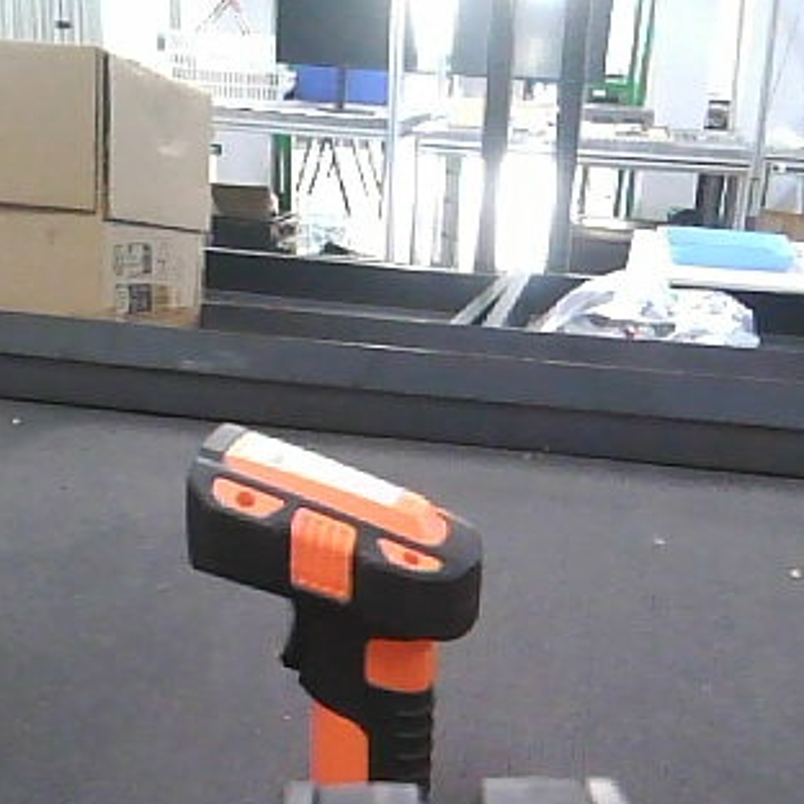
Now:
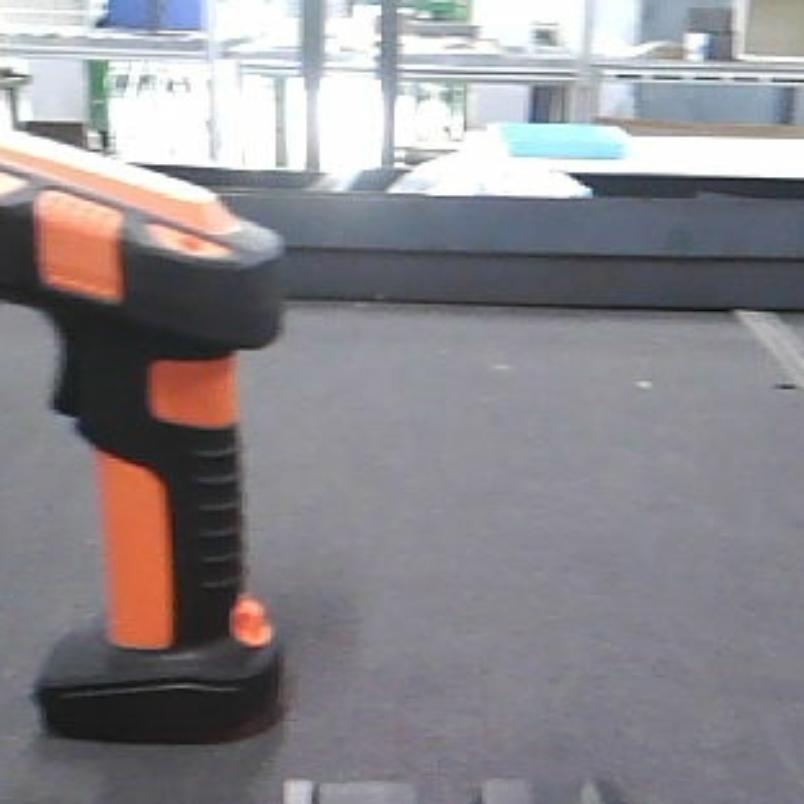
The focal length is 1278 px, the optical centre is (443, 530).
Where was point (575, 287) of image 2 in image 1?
[735, 453]
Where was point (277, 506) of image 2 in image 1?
[448, 690]
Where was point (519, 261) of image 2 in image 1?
[682, 425]
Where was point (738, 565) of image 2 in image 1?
out of view
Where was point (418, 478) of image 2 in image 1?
[577, 668]
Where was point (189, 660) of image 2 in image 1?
out of view
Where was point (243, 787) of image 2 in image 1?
out of view
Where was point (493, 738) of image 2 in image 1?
out of view
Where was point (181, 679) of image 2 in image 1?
out of view
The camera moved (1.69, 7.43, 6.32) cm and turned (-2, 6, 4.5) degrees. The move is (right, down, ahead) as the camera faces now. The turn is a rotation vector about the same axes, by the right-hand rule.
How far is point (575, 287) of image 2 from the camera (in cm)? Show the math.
In image 1: (735, 453)
Lens distortion: small
With the camera's turn undone = (735, 453) rotated by (2, -6, -4.5) degrees = (589, 393)
Parallax in y = 393 − 287 = 106 px
Pixels from centre = 393 − 530 = -137 px
Depth = (focal length × move down − pixels from centre × move ahead) ÷ parallax = (1278 × 7.43 − (-137) × 6.32) ÷ 106 = (9495.54 − (-865.84)) ÷ 106 = 10361.38 ÷ 106 = 97.7 cm
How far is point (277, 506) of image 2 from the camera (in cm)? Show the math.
In image 1: (448, 690)
Lens distortion: small
With the camera's turn undone = (448, 690) rotated by (2, -6, -4.5) degrees = (325, 650)
Parallax in y = 650 − 506 = 144 px
Pixels from centre = 650 − 530 = 120 px
Depth = (focal length × move down − pixels from centre × move ahead) ÷ parallax = (1278 × 7.43 − 120 × 6.32) ÷ 144 = (9495.54 − 758.4) ÷ 144 = 8737.14 ÷ 144 = 60.7 cm
